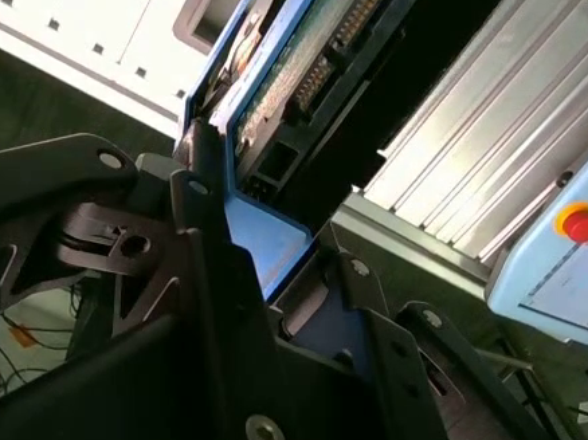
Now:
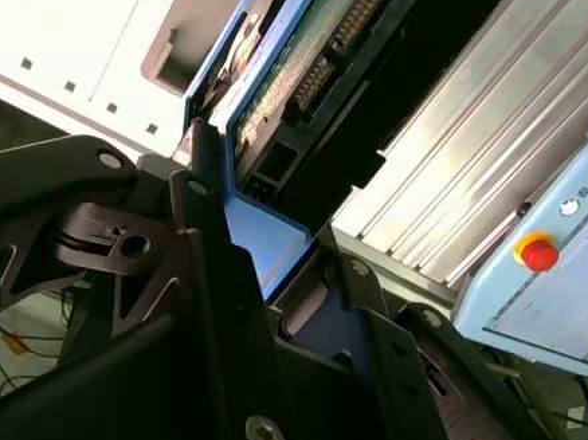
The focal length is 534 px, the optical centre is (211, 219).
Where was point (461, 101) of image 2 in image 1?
[502, 65]
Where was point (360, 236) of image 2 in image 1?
[392, 210]
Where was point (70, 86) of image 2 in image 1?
[98, 48]
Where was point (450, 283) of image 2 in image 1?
[484, 259]
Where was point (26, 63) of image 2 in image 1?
[53, 24]
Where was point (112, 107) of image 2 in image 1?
[140, 72]
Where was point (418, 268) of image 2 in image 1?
[451, 243]
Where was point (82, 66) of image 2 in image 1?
[111, 27]
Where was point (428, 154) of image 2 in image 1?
[466, 122]
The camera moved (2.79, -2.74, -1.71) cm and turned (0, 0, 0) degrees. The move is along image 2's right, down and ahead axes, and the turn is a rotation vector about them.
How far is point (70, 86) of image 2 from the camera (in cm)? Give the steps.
Match in image 1: (98, 48)
Lens distortion: small
With the camera's turn undone = (98, 48) rotated by (0, 0, 0) degrees = (98, 48)
Shift in y = 48 - 86 = -38 px
Pixels from centre = 48 - 219 = -171 px
Depth = (focal length * move down - pixels from centre * move ahead) / shift = (534 * (-2.74) - (-171) * (-1.71)) / (-38) = (-1463.16 - 292.41) / (-38) = -1755.57 / (-38) = 46.2 cm
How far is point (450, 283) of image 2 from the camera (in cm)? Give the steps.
Match in image 1: (484, 259)
Lens distortion: small
With the camera's turn undone = (484, 259) rotated by (0, 0, 0) degrees = (484, 259)
Shift in x = 484 - 450 = 34 px
Pixels from centre = 484 - 211 = 273 px
Depth = (focal length * move right - pixels from centre * move ahead) / shift = (534 * 2.79 - 273 * (-1.71)) / 34 = (1489.86 - (-466.83)) / 34 = 1956.69 / 34 = 57.5 cm
